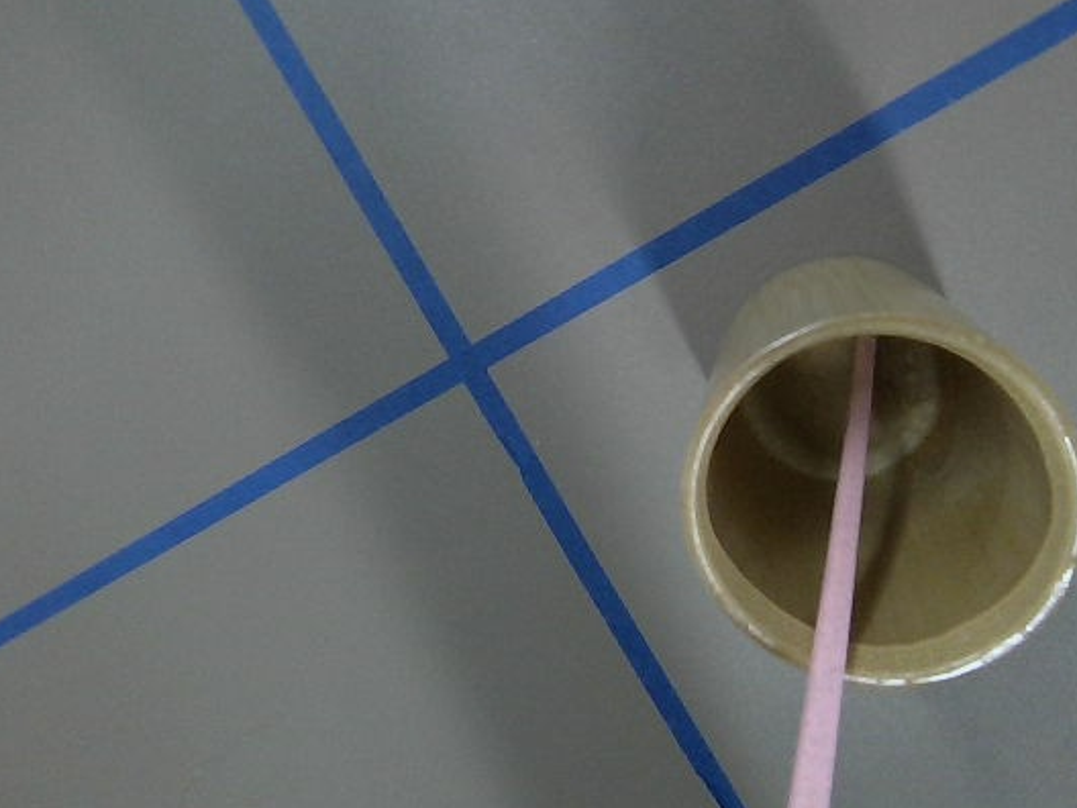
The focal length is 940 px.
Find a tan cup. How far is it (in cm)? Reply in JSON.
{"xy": [973, 494], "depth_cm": 24.3}
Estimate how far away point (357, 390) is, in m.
0.352
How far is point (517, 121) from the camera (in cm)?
31.8
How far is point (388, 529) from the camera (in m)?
0.364
